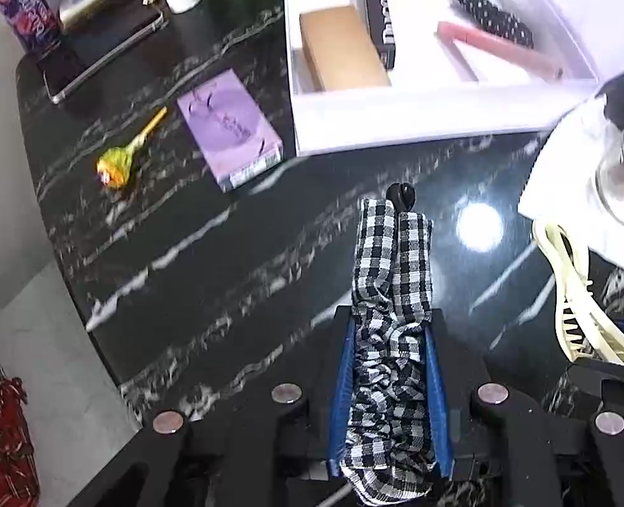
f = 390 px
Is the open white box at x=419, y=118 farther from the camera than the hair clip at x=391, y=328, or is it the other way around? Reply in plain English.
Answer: I think the open white box.
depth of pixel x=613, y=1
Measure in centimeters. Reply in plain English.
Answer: Pixel x=613, y=1 sits about 18.1 cm away.
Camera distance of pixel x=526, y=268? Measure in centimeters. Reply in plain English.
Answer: Roughly 22.6 cm.
